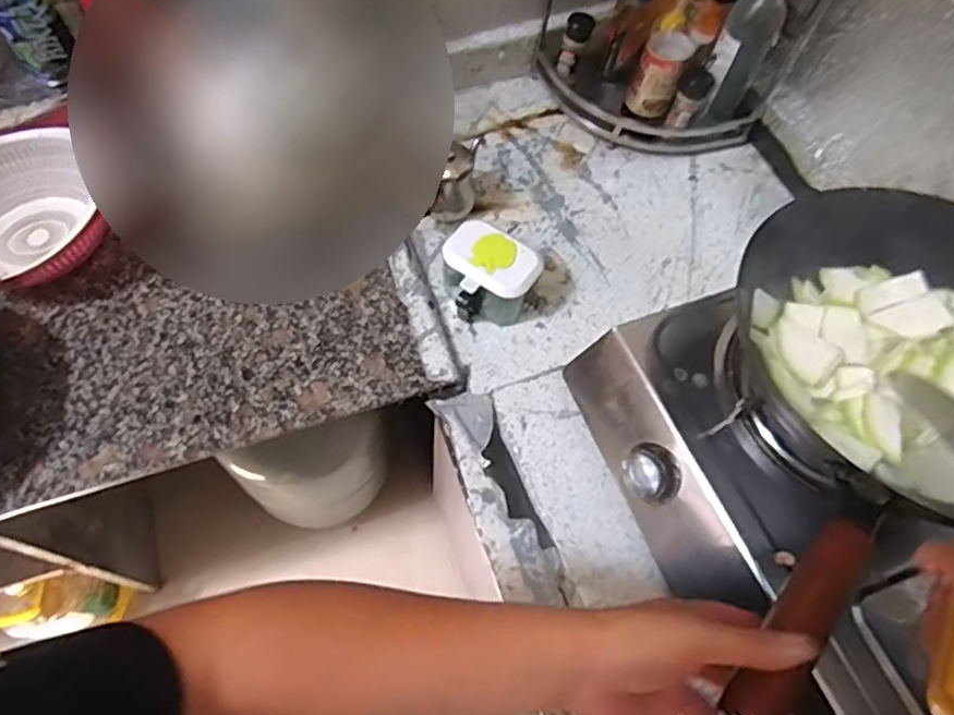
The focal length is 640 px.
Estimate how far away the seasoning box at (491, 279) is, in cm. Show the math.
Endpoints: (442, 245), (532, 287)
Physical size ≈ 12.3 cm
Apparent size = sqrt((532 - 442)^2 + (287 - 245)^2) = 99 px
Depth = focal length * physical size / apparent size = 640 * 12.3 / 99 = 79.5 cm
